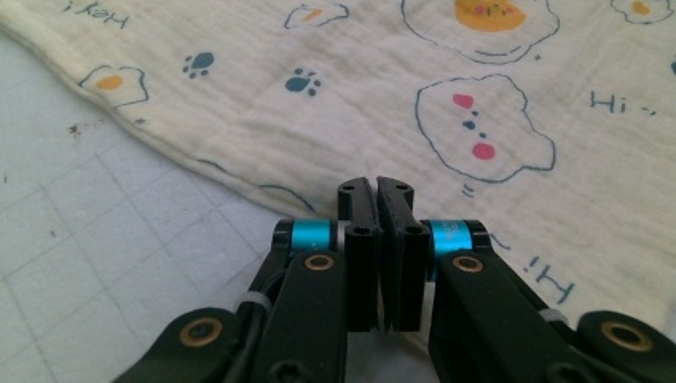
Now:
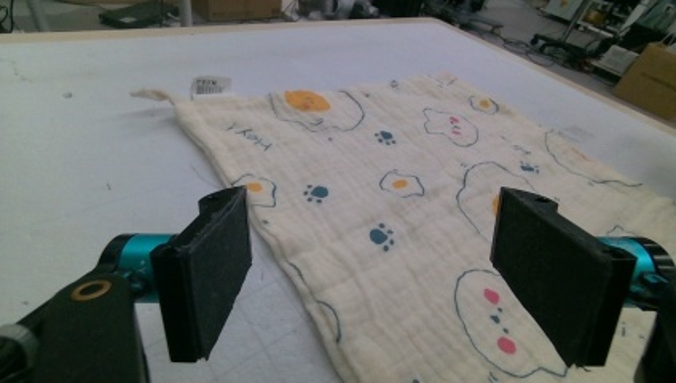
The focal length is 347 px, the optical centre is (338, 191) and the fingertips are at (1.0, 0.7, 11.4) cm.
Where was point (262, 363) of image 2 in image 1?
[161, 261]
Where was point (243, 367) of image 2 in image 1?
[138, 271]
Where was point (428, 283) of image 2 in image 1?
[378, 110]
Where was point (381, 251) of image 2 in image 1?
[307, 97]
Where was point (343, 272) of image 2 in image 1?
[268, 137]
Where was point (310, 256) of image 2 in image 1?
[218, 140]
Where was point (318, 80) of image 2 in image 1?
out of view
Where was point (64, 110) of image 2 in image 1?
out of view
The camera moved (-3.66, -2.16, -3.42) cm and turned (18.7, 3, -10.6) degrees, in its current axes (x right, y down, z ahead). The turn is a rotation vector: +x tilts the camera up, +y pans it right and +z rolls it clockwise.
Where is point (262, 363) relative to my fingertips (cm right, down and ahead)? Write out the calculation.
In image 1: (161, 261)
Lens distortion: small
Without the rotation = (161, 261) rotated by (-18.7, -3, 10.6) degrees = (92, 353)
Parallax in x = 92 - 262 = -170 px
Pixels from centre = 92 - 338 = -246 px
Depth = (focal length * move right - pixels from centre * move ahead) / parallax = (347 * (-3.66) - (-246) * (-3.42)) / (-170) = (-1270.02 - 841.32) / (-170) = -2111.34 / (-170) = 12.4 cm
Right of the camera = (x - centre x) * depth / focal length = (262 - 338) * 12.4 / 347 = -2.7 cm
Down from the camera = (y - centre y) * depth / focal length = (363 - 191) * 12.4 / 347 = 6.1 cm
Offset = (right, down, depth) - fingertips = (-2.7, 6.1, 12.4) - (1.0, 0.7, 11.4) = (-3.7, 5.4, 1.0) cm
Between the fingers? no
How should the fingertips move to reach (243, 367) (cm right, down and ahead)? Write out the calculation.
In image 1: (138, 271)
Lens distortion: small
Without the rotation = (138, 271) rotated by (-18.7, -3, 10.6) degrees = (61, 360)
Parallax in x = 61 - 243 = -182 px
Pixels from centre = 61 - 338 = -277 px
Depth = (focal length * move right - pixels from centre * move ahead) / parallax = (347 * (-3.66) - (-277) * (-3.42)) / (-182) = (-1270.02 - 947.34) / (-182) = -2217.36 / (-182) = 12.2 cm
Right of the camera = (x - centre x) * depth / focal length = (243 - 338) * 12.2 / 347 = -3.3 cm
Down from the camera = (y - centre y) * depth / focal length = (367 - 191) * 12.2 / 347 = 6.2 cm
Offset = (right, down, depth) - fingertips = (-3.3, 6.2, 12.2) - (1.0, 0.7, 11.4) = (-4.3, 5.5, 0.8) cm
Between the fingers? no
